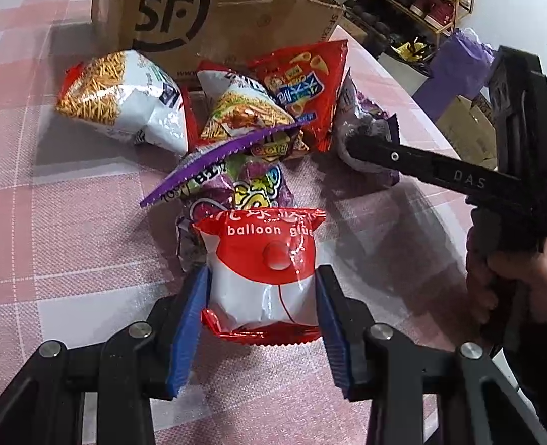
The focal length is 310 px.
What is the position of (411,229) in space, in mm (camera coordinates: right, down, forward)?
(129, 8, 271)

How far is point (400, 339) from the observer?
2.98 inches

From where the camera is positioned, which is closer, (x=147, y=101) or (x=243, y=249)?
(x=243, y=249)

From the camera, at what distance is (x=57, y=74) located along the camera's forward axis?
0.653ft

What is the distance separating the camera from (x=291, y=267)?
0.12 meters

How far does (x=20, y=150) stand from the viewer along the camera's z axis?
15.5cm

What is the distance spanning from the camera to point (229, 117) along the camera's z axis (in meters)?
0.18

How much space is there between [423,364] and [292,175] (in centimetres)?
18.8

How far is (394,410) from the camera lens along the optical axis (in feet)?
0.17

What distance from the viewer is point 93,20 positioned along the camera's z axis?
0.781ft

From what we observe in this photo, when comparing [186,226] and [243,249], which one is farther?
[186,226]

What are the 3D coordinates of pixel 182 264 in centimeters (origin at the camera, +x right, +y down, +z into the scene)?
(-4.9, 2.3, 16.1)

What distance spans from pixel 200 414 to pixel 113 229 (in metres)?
0.11

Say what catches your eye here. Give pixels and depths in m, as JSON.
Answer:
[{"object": "open cardboard SF box", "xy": [220, 12], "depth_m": 0.185}, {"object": "noodle-stick bag", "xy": [119, 98], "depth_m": 0.149}, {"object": "purple bin", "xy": [457, 67], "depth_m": 1.217}, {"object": "red chips bag", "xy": [305, 88], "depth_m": 0.222}]

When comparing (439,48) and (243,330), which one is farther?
(439,48)

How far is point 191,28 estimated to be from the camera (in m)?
0.19

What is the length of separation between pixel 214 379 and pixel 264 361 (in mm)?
30

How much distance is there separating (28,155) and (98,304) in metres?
0.12
